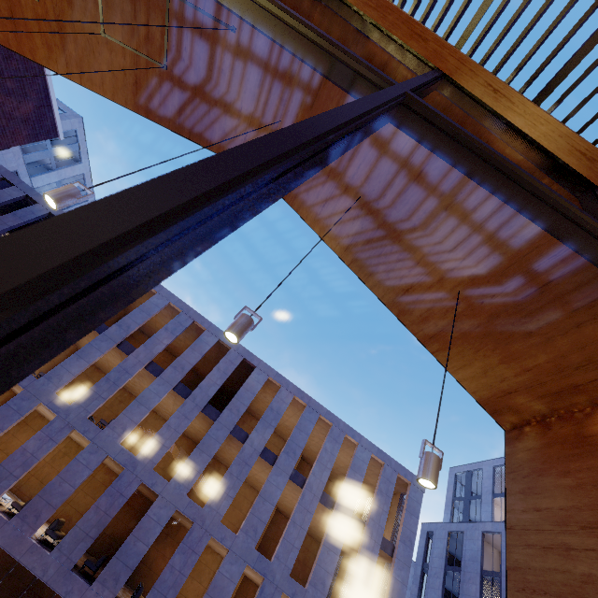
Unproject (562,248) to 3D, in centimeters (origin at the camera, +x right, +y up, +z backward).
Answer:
(299, 58, -338)

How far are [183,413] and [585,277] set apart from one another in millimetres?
16913

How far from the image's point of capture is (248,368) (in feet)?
64.6

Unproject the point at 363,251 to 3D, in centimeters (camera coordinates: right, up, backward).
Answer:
(113, 82, -520)

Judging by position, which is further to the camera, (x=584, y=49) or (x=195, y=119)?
(x=195, y=119)

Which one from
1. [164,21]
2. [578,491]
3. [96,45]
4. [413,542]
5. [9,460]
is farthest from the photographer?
[413,542]

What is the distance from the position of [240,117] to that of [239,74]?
642mm

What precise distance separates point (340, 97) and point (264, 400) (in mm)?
19976

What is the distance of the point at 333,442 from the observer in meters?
18.2

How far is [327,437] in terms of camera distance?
1819 cm

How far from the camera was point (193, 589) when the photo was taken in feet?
56.6

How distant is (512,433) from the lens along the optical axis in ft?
14.9

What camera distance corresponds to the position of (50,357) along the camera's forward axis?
0.50 meters

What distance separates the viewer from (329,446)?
58.9ft

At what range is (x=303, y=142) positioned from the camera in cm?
94

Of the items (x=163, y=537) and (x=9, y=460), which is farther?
(x=163, y=537)

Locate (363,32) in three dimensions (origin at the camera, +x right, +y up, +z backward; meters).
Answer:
(0.83, 3.44, -3.86)

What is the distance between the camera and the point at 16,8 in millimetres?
4914

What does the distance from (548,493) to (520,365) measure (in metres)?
1.52

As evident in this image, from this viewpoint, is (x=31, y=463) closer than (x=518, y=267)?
No

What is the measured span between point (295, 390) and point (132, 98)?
1684cm

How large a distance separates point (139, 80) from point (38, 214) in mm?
19812

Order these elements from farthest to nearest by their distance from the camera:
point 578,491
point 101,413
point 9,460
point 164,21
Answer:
point 101,413 → point 9,460 → point 164,21 → point 578,491
